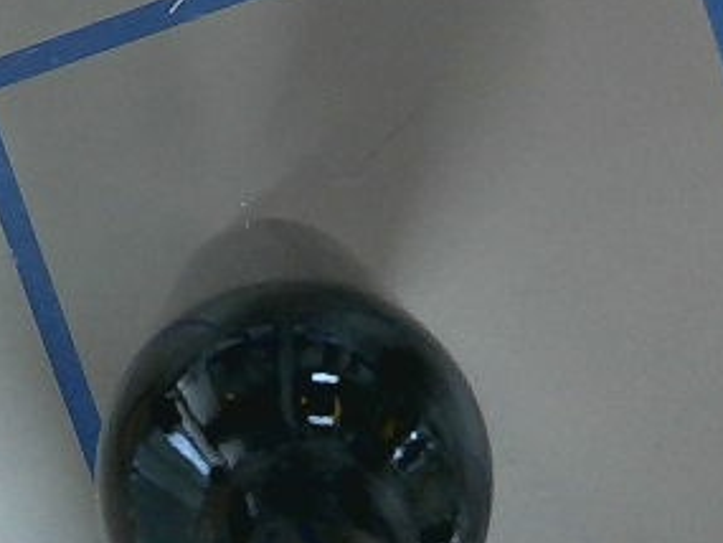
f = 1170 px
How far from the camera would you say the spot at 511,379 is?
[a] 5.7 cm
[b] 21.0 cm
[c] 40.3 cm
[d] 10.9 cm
c

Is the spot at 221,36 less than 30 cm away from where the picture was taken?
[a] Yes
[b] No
b

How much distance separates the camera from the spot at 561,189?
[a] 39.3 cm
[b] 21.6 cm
a

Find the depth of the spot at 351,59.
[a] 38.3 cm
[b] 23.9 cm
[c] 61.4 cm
a

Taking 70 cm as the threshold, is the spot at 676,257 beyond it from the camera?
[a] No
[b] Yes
a

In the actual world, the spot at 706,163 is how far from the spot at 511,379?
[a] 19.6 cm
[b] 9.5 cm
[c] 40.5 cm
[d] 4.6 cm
b

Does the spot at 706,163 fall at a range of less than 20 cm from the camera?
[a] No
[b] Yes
a

